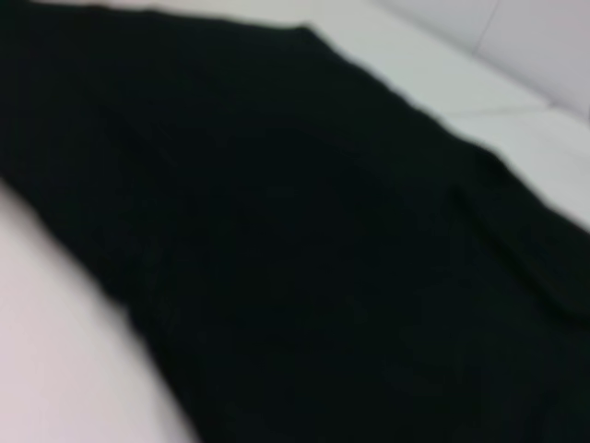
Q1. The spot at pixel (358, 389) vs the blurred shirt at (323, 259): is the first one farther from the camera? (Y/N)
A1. N

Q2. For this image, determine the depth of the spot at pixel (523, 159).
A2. 66.5 cm

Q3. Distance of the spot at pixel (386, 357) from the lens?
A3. 32.3 cm

